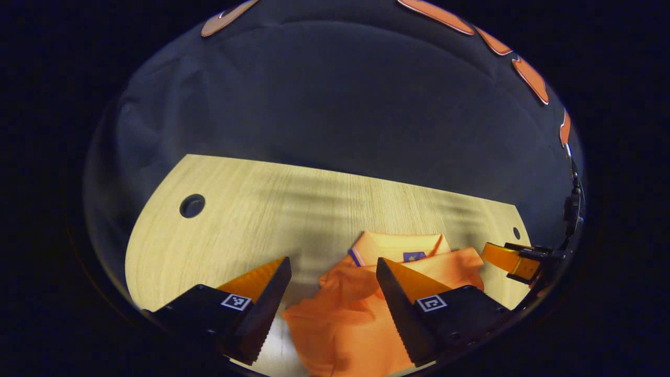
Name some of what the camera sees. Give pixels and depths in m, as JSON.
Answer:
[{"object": "shirt", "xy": [360, 313], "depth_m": 0.134}]

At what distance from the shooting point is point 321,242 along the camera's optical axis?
0.680 ft

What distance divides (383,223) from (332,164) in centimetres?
14.7

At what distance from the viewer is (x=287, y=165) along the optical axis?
322 mm

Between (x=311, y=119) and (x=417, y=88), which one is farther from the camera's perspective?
(x=311, y=119)

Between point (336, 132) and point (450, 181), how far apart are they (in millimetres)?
262

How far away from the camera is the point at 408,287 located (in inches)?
3.38

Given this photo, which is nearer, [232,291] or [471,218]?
[232,291]

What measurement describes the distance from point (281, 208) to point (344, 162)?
141 mm

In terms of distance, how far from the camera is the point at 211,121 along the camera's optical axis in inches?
8.78

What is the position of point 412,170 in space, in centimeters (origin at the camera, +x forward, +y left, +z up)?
(28.6, -14.2, 4.6)

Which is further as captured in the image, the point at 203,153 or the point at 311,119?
the point at 203,153

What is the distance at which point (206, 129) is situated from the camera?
0.236 metres

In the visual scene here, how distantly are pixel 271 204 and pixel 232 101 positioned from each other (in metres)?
0.208

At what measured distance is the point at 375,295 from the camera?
0.505 feet

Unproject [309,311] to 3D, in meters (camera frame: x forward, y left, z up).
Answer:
(0.134, 0.028, -0.145)

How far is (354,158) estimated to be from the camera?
11.14 inches

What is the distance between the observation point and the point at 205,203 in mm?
224
